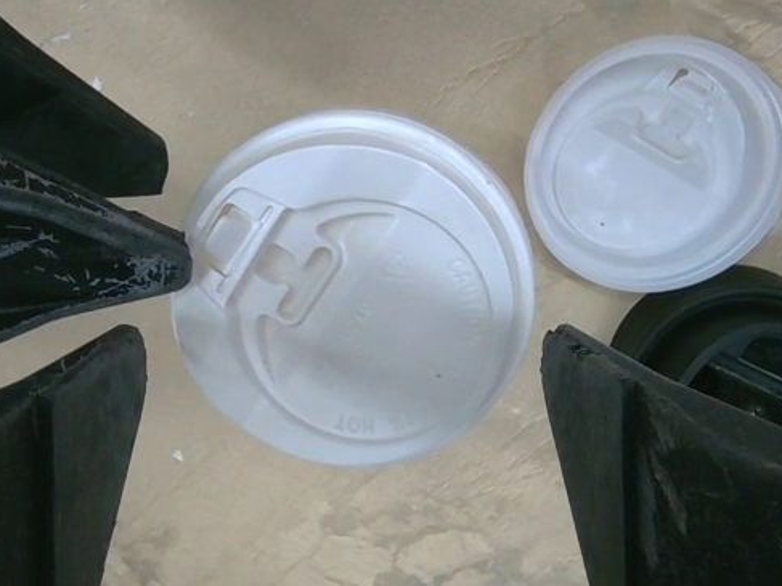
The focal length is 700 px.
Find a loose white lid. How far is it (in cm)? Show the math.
Position in the image: (659, 159)
Opposite edges: (659, 37), (659, 291)
Size in the image = 291 - 37 = 254 px
Physical size: about 9.2 cm
Distance from the camera = focal length * physical size / size in the image = 700 * 9.2 / 254 = 25.4 cm
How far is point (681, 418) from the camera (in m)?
0.092
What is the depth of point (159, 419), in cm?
31.4
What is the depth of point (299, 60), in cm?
26.3
